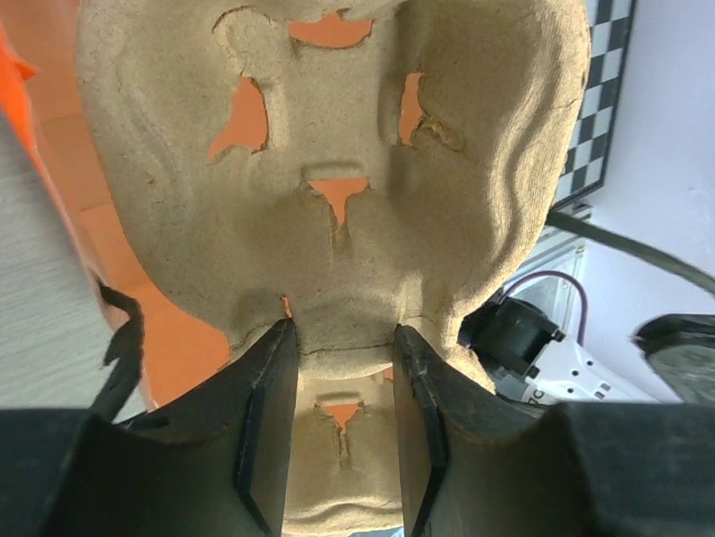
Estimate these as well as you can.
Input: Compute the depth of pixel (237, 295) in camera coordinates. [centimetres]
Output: Estimated at 13.5 cm.
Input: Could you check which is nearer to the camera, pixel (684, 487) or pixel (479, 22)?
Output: Pixel (684, 487) is closer.
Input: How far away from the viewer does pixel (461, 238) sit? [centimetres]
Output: Somewhere near 13.5 cm.
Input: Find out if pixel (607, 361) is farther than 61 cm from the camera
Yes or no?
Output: Yes.
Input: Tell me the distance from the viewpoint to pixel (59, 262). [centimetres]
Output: That's 34.2 cm.
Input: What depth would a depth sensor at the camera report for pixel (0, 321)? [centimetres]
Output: It's 33.4 cm away.
